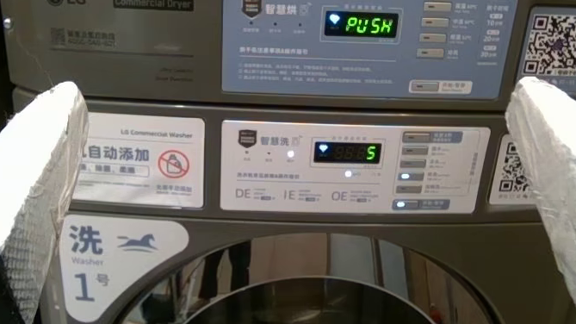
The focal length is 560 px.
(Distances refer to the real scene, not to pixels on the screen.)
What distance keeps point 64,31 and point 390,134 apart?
33.9cm

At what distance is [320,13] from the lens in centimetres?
51.9

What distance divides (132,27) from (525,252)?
1.653 ft

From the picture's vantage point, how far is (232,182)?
594 mm

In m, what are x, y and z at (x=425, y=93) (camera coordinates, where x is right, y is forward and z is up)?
(0.136, 0.563, 0.069)

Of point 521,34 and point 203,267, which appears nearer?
point 521,34

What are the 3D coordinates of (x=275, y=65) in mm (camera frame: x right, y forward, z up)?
(-13, 538, 94)

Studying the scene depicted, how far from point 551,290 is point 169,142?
488 mm

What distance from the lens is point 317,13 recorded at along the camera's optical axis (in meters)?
0.52

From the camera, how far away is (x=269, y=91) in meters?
0.55

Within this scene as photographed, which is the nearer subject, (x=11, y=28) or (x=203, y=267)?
(x=11, y=28)

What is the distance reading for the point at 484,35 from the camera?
0.54m

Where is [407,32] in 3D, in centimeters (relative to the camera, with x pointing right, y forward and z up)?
(11.3, 53.3, 12.4)

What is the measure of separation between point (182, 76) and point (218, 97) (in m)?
0.04

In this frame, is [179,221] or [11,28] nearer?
[11,28]

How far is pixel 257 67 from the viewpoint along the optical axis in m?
0.54

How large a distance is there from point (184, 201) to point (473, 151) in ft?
1.02

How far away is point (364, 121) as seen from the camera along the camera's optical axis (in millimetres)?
571

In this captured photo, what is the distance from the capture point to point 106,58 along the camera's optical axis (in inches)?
20.92

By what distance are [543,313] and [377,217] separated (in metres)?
0.27

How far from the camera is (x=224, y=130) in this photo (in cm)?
56.7
